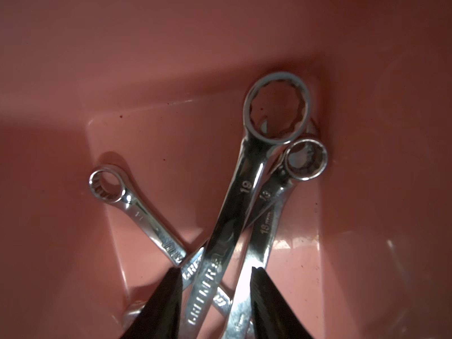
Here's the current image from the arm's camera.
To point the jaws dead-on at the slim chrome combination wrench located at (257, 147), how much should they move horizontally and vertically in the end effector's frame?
Right: 0.02 meters, then up: 0.06 meters.
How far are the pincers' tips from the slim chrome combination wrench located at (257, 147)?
0.06 meters.
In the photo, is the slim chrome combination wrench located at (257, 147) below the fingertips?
No.
